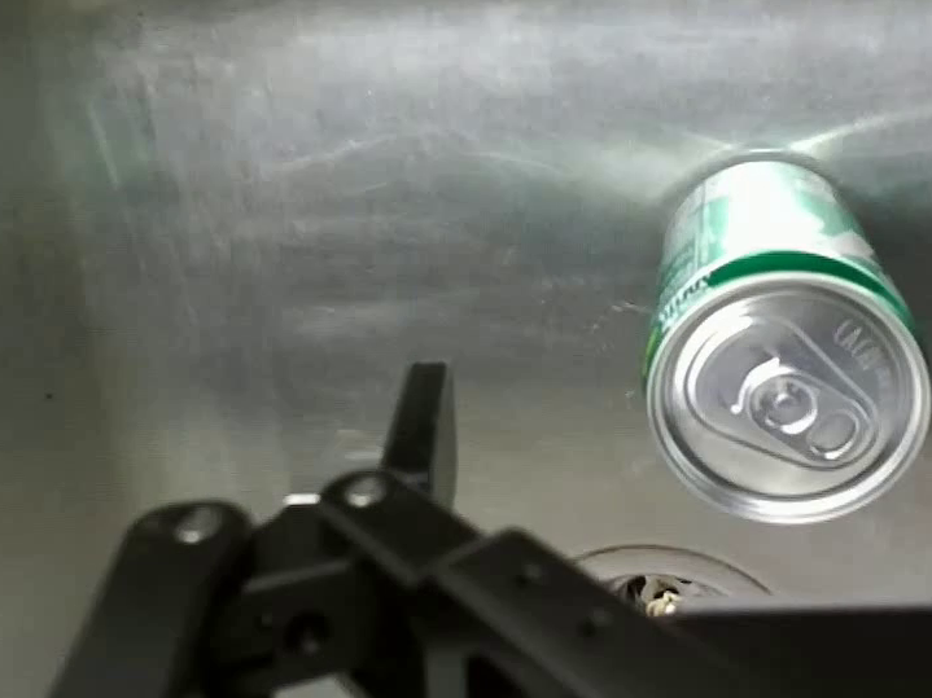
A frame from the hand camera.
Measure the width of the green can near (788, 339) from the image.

approx. 5.1 centimeters

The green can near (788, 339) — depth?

approx. 18.0 centimeters

